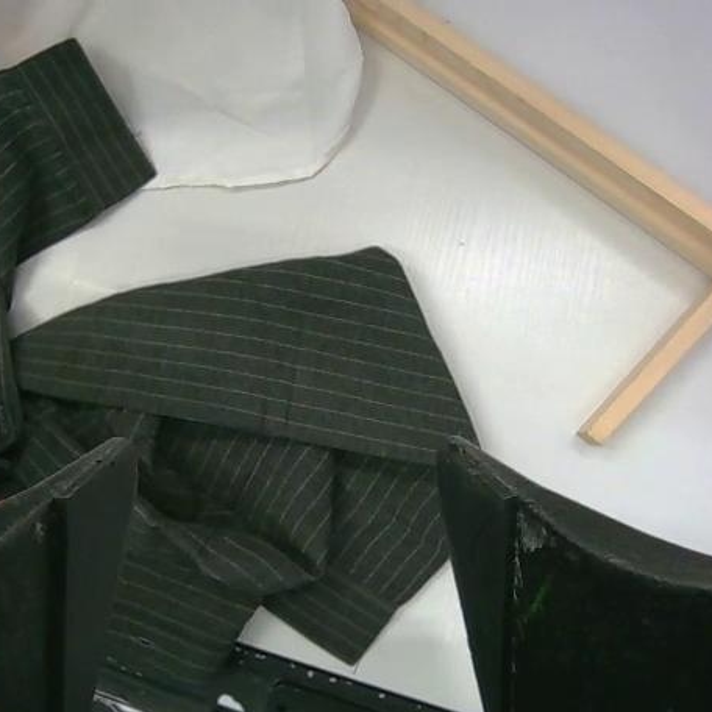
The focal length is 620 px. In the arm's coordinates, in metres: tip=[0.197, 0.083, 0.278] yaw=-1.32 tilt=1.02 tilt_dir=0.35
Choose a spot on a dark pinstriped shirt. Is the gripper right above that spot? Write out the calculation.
Dark pinstriped shirt: pixel (284, 397)
Where the gripper would land: (354, 453)
Gap right in the image ≈ -0.043 m
Gap up in the image ≈ 0.035 m
Image right, in the arm's axes = (cos(yaw), sin(yaw)) = (cos(-1.32), sin(-1.32)) = (0.248, -0.969)
Image up, in the arm's axes = (-sin(yaw), cos(yaw)) = (0.969, 0.248)
Move = gap right × image right + gap up × image up = -0.043 × (0.248, -0.969) + 0.035 × (0.969, 0.248) = (0.023, 0.050) m
Goal = tip + move = (0.197, 0.083) + (0.023, 0.050) = (0.220, 0.133) m
Length of the move = √(0.023² + 0.050²) = 0.055 m
Lined up (within 0.02 m)? 0.055 ≥ 0.02, so no
